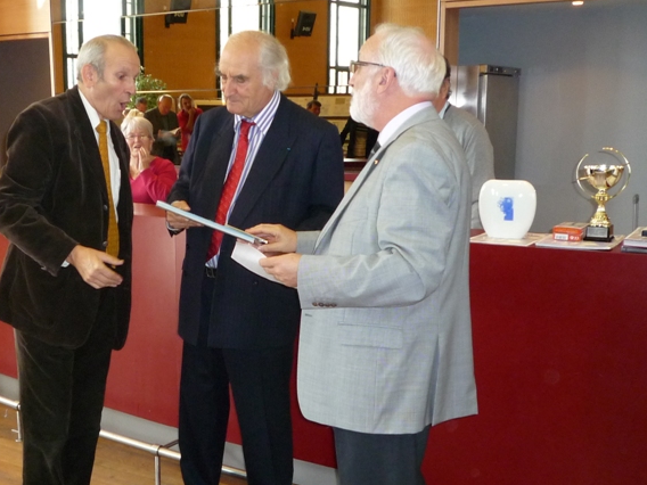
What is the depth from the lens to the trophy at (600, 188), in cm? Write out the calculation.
Edge pixels: (612, 147), (585, 239)
Actual size parallel to the image plane ≈ 29.6 cm
Size in the image = √((612 - 585)² + (239 - 147)²) = 96 px
Focal length ≈ 840 px
Distance from the camera = focal length · actual size / size in the image = 840 · 29.6 / 96 = 259.0 cm
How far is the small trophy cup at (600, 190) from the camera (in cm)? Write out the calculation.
Edge pixels: (612, 147), (586, 240)
Actual size parallel to the image plane ≈ 29.8 cm
Size in the image = √((612 - 586)² + (240 - 147)²) = 97 px
Distance from the camera = focal length · actual size / size in the image = 840 · 29.8 / 97 = 258.1 cm
